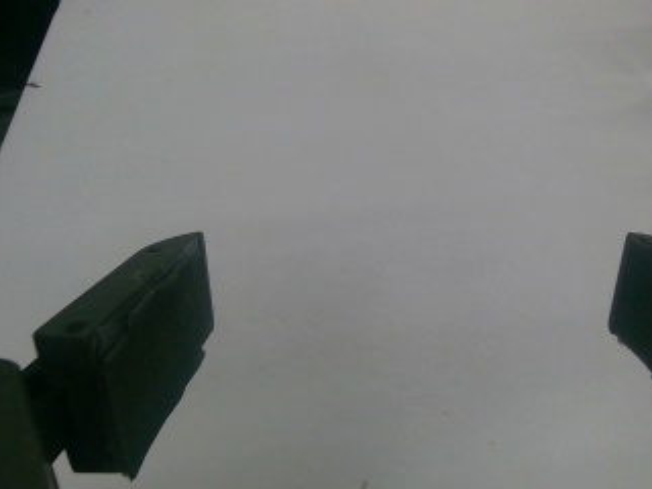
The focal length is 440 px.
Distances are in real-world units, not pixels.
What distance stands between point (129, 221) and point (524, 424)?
185mm

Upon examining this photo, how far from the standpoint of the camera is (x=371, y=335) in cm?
17.2

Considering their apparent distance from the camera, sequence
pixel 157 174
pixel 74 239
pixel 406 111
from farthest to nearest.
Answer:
pixel 406 111 > pixel 157 174 > pixel 74 239

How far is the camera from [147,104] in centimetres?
25.8

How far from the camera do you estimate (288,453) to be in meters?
0.15

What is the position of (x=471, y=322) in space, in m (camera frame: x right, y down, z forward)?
(0.059, 0.032, 0.173)

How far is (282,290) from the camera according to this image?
0.606 feet

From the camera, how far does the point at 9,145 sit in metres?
0.24

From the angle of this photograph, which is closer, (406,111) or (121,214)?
(121,214)

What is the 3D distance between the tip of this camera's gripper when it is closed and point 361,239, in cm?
8.9

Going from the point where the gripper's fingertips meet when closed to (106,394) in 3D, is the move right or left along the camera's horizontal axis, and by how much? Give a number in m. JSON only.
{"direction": "left", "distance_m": 0.050}

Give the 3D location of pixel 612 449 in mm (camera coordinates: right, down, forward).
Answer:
(99, 71, 143)

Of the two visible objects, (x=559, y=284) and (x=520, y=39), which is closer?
(x=559, y=284)

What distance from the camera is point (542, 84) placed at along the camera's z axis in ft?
0.88

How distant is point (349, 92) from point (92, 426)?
0.23 metres

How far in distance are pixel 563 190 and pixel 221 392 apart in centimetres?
18.5

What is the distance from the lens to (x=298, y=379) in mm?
162

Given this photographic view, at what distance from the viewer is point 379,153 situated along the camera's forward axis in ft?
0.76

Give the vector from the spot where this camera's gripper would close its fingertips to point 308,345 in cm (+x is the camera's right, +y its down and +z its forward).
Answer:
(-2.6, 3.7, 6.0)

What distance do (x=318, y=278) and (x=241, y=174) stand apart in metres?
0.07

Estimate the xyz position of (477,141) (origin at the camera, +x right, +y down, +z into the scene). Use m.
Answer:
(0.084, -0.057, 0.237)

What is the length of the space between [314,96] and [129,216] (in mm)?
122

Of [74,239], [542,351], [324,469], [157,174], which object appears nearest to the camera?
[324,469]

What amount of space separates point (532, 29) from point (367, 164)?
0.19 m

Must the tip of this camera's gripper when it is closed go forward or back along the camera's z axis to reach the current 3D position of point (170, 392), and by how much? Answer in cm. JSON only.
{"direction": "back", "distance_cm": 3.1}

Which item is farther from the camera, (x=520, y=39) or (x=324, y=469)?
(x=520, y=39)

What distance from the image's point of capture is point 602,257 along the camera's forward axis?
190 millimetres
